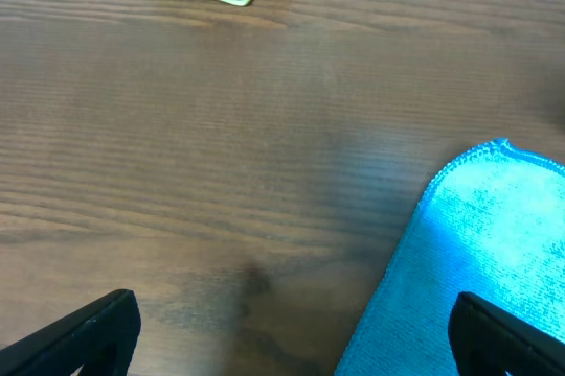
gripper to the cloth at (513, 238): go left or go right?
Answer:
right
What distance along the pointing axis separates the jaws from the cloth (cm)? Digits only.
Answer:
8.0
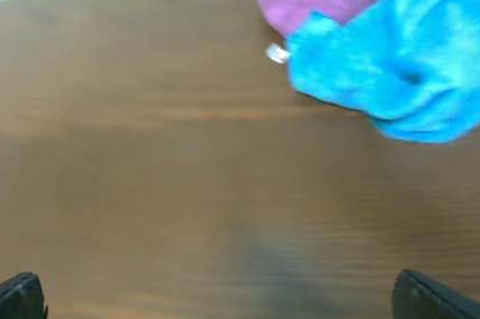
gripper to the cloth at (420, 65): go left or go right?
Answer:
right
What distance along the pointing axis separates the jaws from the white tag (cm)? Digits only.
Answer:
30.3
